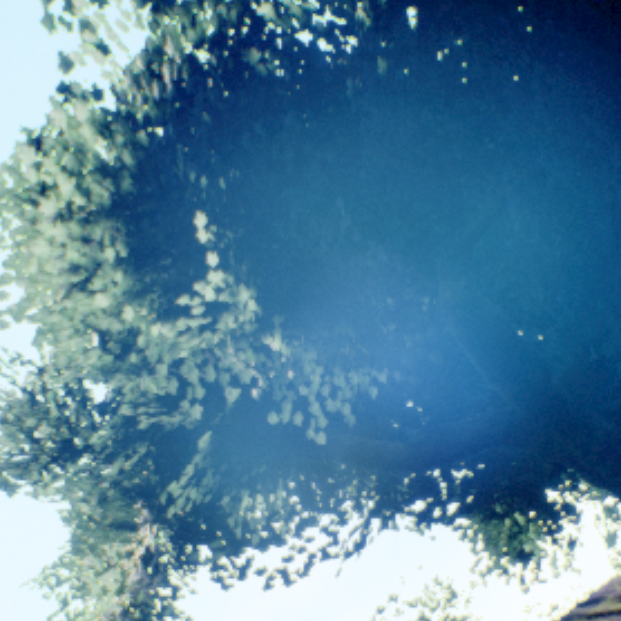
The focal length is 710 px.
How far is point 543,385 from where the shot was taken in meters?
23.5

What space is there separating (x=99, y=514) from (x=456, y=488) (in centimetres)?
1606

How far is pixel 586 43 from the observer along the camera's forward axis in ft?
63.8

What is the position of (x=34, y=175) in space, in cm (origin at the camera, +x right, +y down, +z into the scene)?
(-637, -294, 1752)

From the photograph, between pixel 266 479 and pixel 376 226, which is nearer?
pixel 266 479

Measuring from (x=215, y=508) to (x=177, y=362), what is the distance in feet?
20.3

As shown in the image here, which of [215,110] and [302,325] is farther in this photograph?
[215,110]

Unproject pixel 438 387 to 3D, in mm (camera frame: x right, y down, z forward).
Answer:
(5811, 3653, 32074)

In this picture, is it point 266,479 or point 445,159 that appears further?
point 445,159

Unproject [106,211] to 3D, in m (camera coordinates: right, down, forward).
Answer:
(-5.25, -2.37, 19.26)

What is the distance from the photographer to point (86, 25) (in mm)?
28207

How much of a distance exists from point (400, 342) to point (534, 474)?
29.3 feet

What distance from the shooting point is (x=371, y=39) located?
19.1 metres

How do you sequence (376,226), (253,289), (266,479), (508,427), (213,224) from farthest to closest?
(508,427), (376,226), (266,479), (253,289), (213,224)

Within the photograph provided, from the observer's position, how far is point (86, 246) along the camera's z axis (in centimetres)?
1955

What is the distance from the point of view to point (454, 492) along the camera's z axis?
3235cm

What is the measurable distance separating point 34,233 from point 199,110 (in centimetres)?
578

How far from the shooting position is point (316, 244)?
24.5 m

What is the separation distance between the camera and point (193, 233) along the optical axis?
61.8ft

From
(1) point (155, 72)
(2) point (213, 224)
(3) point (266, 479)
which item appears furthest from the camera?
(1) point (155, 72)

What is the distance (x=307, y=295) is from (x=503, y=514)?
61.1ft

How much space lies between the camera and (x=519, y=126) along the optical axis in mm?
21221

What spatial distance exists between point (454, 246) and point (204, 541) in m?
16.6
